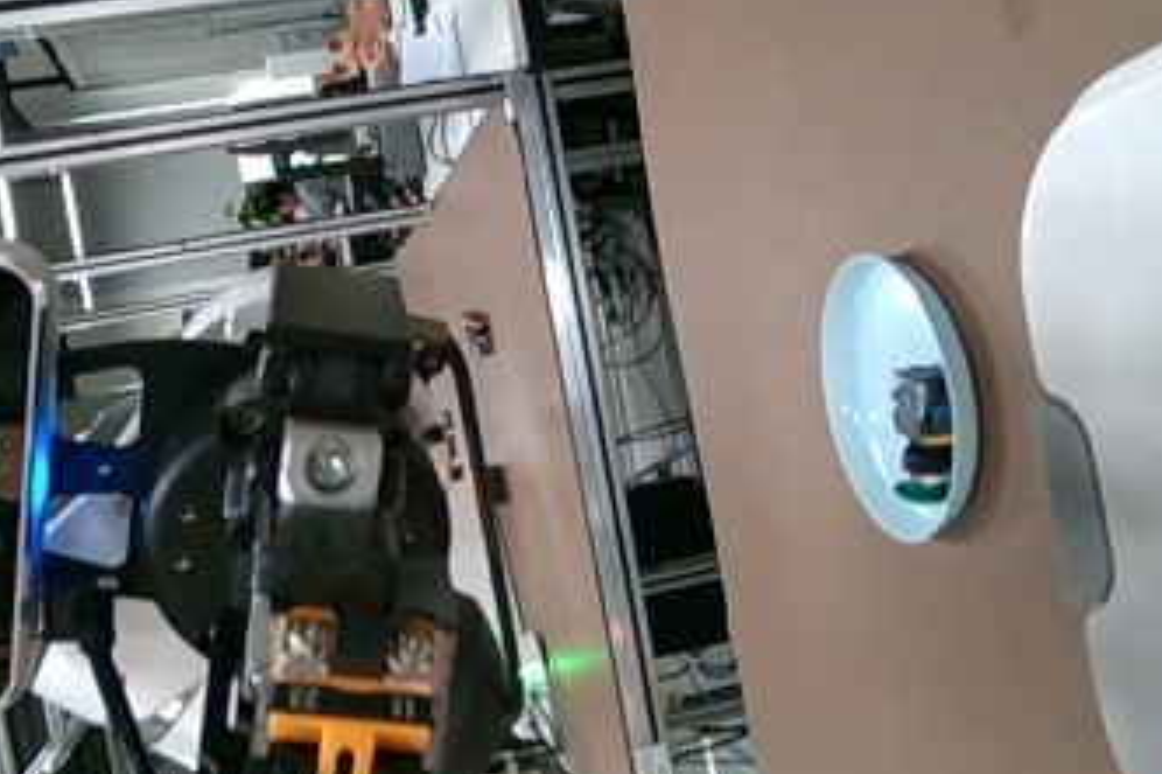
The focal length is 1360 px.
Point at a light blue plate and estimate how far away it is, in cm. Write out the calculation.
Pixel: (883, 323)
Edge pixels: (872, 259), (928, 537)
Span in pixels = √((928 - 872)² + (537 - 259)²) = 284 px
Physical span ≈ 18.0 cm
Depth = focal length × physical span / span in pixels = 1360 × 18.0 / 284 = 86.2 cm
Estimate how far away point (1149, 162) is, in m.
0.352
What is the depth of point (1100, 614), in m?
0.412
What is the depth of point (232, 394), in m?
0.386
